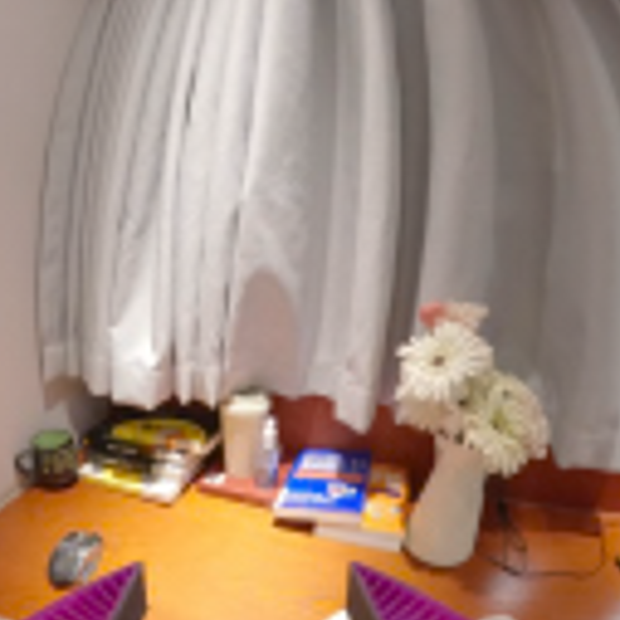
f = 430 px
Operator: What's the range from the camera to point (329,593) (inches)?
Robot: Approximately 19.9 in.
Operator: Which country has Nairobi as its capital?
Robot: Kenya
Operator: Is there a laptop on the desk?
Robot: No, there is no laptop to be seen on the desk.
Operator: At what distance from the camera does point (217,344) appear (inches)?
Robot: The camera is 26.5 in from point (217,344).
Operator: The wooden desk seen at (207,568) closer than the point seen at (153,456)? Return a boolean.
Robot: True
Operator: Does point (505,441) appear deeper in the image than the point seen at (251,436)? Return a boolean.
Robot: False
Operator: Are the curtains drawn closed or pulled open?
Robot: Drawn closed
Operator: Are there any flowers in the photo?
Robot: Yes, there are.
